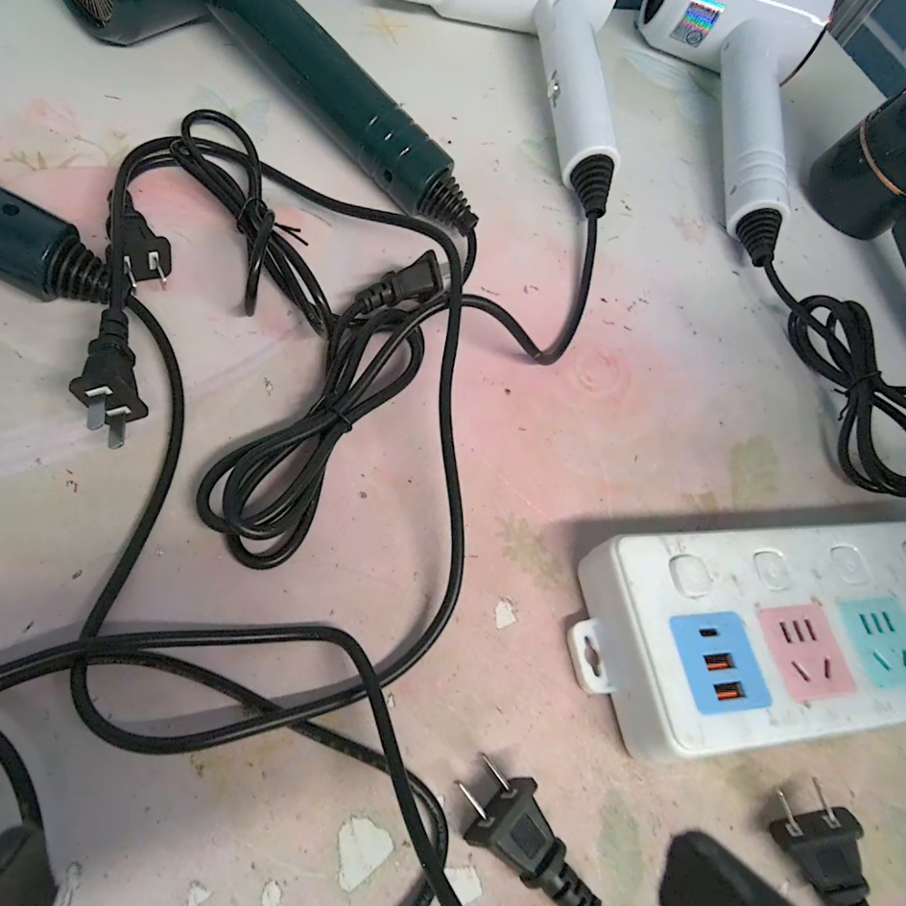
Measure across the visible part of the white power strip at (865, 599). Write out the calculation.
Real size ~ 7.8 cm
Edges: (857, 525), (880, 725)
Size in pixels = sqrt((880 - 857)**2 + (725 - 525)**2) = 201 px
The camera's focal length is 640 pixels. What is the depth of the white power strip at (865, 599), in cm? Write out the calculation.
Depth = focal length * real size / size in pixels = 640 * 7.8 / 201 = 24.8 cm
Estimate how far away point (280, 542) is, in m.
0.250
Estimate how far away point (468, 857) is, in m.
0.218
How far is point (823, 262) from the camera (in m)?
0.415
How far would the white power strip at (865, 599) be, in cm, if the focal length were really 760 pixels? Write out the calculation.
Depth = focal length * real size / size in pixels = 760 * 7.8 / 201 = 29.5 cm
